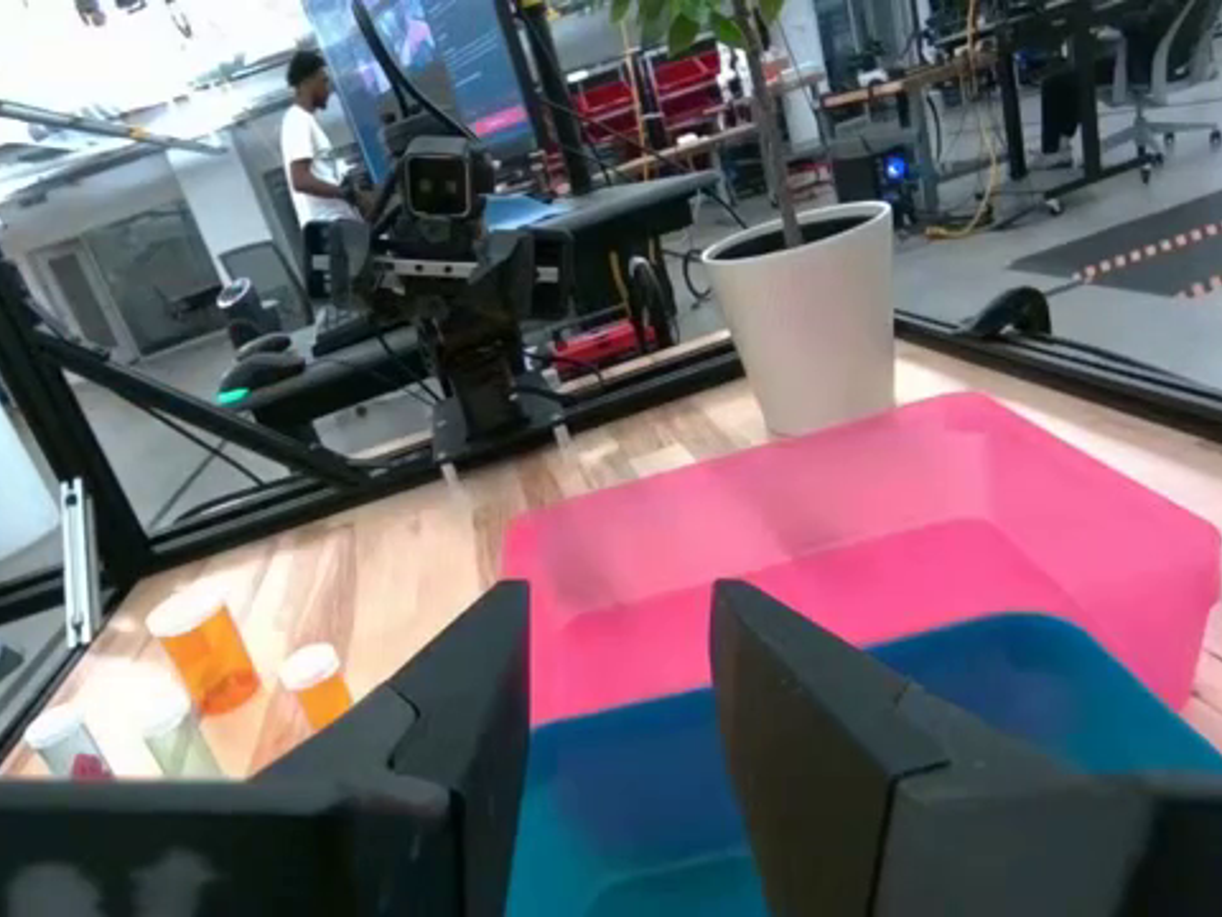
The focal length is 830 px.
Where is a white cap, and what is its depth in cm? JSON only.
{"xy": [309, 666], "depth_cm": 40.3}
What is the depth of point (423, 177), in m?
0.56
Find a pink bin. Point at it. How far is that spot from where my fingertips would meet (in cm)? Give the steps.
Where the fingertips would meet: pixel (609, 614), depth ≈ 10.9 cm
Pink bin: pixel (915, 520), depth ≈ 46.5 cm
Ahead = object depth - fingertip depth = 46.5 - 10.9 = 35.6 cm
Right of the fingertips ≈ 20.8 cm
Down from the fingertips ≈ 0.8 cm
Straight-line distance = √(ahead² + right² + down²) = √(35.6² + 20.8² + 0.8²) = 41.2 cm
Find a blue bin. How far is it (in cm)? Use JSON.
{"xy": [632, 849], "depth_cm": 30.0}
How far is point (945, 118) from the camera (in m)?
4.84
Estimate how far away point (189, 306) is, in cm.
482.3
